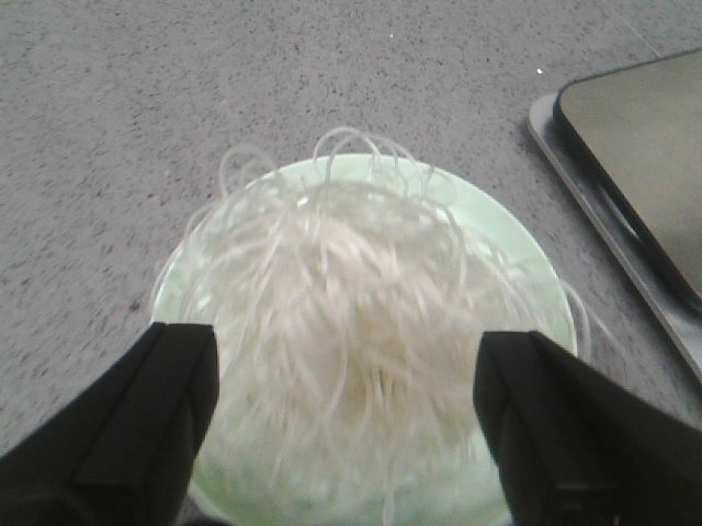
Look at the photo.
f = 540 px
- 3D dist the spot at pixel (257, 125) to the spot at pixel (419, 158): 9.9cm
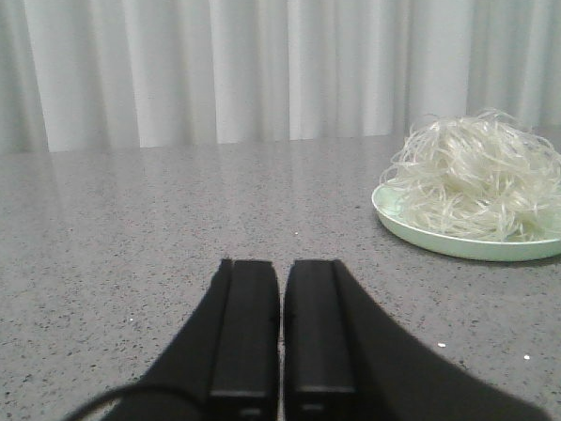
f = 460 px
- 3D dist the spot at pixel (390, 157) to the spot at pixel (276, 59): 25.9cm
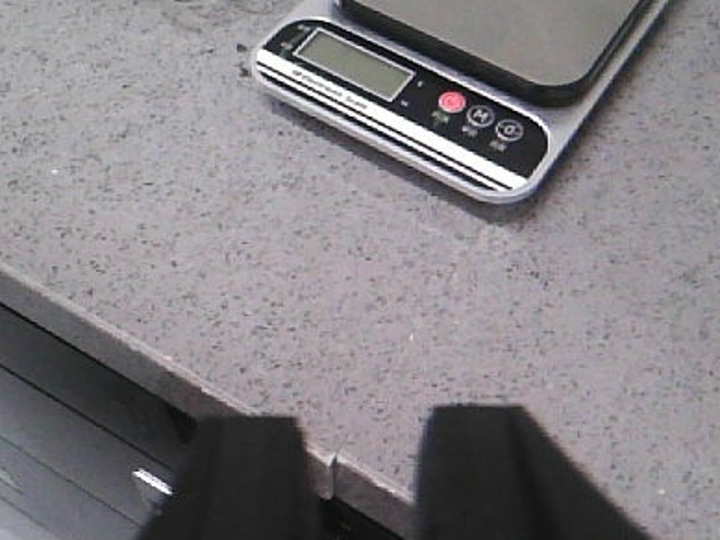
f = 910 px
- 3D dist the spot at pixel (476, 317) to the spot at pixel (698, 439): 9.3cm
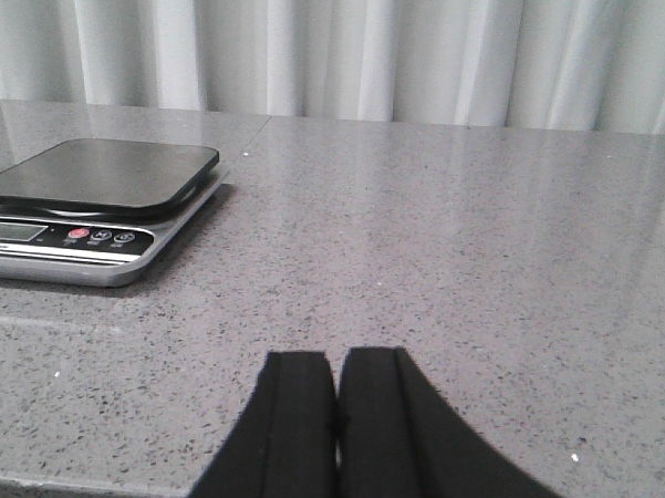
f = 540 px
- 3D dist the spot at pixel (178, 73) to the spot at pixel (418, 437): 76.7cm
